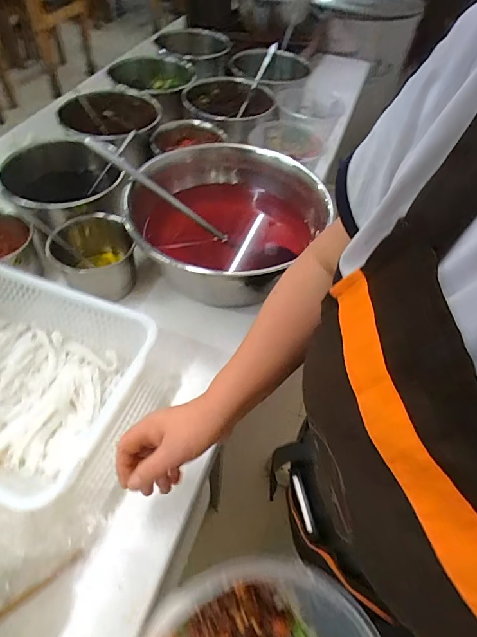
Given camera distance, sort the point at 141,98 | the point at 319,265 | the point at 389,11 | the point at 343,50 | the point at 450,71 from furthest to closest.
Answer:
the point at 389,11 > the point at 343,50 > the point at 141,98 > the point at 319,265 > the point at 450,71

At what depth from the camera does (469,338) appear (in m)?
0.196

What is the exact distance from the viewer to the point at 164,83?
1089mm

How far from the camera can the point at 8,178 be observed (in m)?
0.792

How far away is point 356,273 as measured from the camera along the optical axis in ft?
0.918

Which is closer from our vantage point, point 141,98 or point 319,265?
point 319,265

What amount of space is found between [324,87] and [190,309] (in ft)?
2.918

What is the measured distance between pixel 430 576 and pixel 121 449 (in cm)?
29.5

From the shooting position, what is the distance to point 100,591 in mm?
438

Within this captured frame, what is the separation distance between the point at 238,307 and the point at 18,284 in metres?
0.345

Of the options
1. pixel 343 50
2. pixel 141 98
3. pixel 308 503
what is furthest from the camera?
pixel 343 50

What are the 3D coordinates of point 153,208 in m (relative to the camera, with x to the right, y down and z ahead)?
(-0.163, -0.211, 0.756)

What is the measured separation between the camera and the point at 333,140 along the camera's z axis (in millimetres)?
1056

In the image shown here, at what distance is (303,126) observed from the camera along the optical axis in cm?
103.4

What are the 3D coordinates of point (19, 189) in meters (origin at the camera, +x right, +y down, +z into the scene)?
(-0.456, -0.269, 0.823)

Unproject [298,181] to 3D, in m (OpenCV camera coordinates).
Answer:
(0.119, -0.269, 0.779)

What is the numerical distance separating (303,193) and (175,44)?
73.4 cm

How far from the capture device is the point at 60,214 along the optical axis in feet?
2.212

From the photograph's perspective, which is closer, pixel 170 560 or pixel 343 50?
pixel 170 560

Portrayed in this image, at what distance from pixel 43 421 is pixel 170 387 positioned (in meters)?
0.177

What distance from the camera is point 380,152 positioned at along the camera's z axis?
10.80 inches

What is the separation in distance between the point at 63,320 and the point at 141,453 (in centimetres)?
29.3

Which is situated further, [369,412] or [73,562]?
[73,562]
